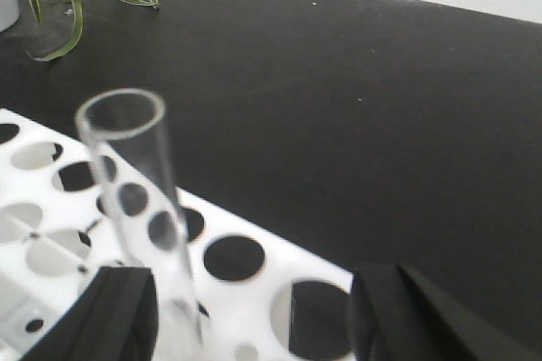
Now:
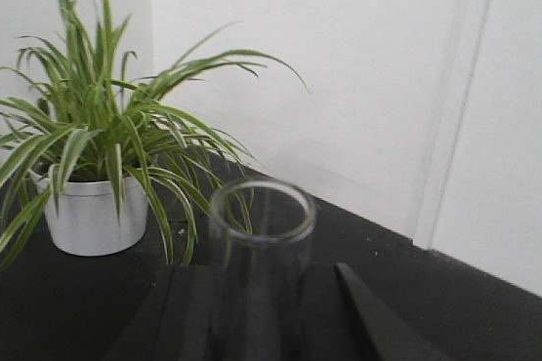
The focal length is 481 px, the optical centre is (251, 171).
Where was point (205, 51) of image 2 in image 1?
out of view
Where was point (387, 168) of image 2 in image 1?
out of view
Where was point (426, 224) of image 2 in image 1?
out of view
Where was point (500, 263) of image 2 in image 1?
out of view
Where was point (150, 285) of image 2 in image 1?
[34, 66]
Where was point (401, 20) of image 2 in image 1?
out of view
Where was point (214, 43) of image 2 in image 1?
out of view
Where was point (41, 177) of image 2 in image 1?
out of view
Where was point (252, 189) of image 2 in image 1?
moved
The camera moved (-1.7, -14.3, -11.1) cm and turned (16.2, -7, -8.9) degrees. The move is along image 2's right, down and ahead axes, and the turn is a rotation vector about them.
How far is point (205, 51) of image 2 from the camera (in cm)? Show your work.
Match in image 1: out of view, so can't triangulate
Estimated depth: about 102.7 cm
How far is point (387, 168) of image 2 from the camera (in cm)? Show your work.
Match in image 1: out of view, so can't triangulate
Estimated depth: about 80.0 cm
